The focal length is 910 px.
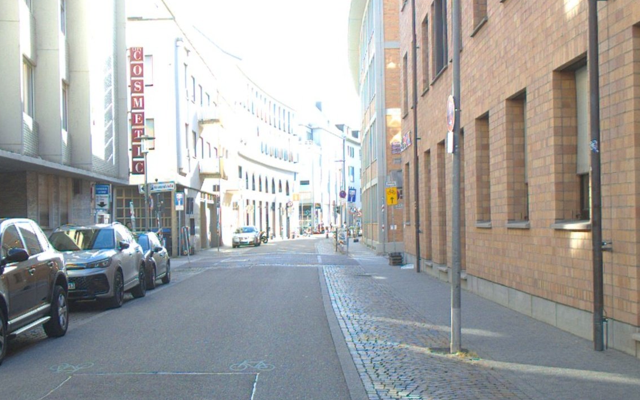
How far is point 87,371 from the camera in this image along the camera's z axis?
31.4 ft

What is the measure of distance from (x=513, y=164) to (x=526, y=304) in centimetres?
246

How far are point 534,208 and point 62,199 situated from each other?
16847mm

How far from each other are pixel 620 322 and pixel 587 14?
12.1ft

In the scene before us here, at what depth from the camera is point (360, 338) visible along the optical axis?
12.3 m

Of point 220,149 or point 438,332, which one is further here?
point 220,149

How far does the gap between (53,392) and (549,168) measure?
8.06 meters

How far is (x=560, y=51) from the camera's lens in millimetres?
12889

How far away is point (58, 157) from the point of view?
2472cm

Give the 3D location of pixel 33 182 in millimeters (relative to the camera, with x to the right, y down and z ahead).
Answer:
(-7883, -460, 24552)

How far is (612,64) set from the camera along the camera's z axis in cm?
1090

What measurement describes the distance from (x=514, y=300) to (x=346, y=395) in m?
8.27

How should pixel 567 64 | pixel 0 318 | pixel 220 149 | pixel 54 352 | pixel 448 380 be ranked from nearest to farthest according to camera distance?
pixel 448 380 < pixel 0 318 < pixel 54 352 < pixel 567 64 < pixel 220 149

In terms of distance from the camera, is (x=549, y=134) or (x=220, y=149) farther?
(x=220, y=149)

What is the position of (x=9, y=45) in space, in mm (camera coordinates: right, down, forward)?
(-7327, -3481, 21145)

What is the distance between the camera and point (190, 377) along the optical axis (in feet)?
30.5

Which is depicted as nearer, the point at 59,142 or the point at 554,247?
the point at 554,247

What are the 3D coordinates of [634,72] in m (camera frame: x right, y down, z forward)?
(3.45, -1.33, 10.23)

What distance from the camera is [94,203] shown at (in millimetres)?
29174

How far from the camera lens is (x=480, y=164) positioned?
19086 mm

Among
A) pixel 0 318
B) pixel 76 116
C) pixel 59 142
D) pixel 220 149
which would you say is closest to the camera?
pixel 0 318

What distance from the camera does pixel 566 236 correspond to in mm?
12785

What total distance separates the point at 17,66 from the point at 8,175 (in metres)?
4.01
